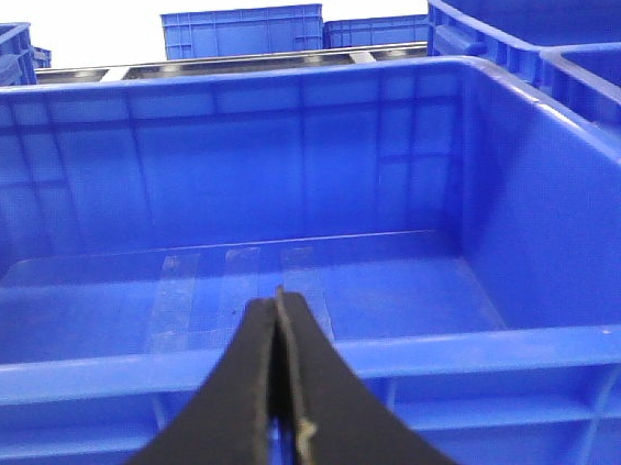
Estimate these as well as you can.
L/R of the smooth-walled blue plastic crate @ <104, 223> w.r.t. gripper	left
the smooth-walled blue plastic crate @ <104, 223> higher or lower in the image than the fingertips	higher
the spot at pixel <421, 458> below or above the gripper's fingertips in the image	below
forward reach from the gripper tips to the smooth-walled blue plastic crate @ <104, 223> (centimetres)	33.7
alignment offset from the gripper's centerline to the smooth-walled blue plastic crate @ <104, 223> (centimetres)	left 14.4, down 12.3
